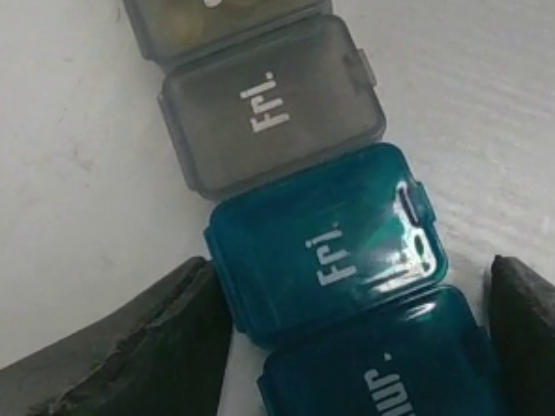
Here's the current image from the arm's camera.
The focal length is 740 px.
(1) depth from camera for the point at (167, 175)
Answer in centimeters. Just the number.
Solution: 16.6
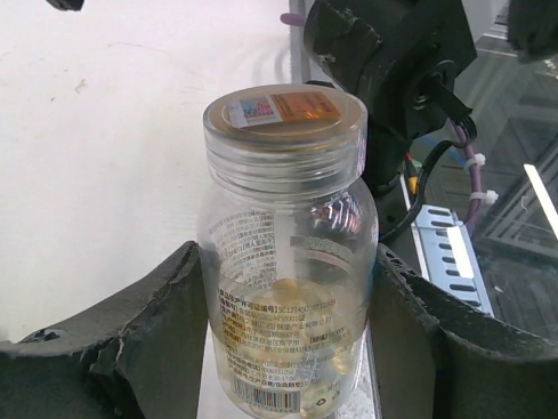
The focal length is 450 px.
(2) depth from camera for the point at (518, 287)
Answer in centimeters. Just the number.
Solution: 29.7
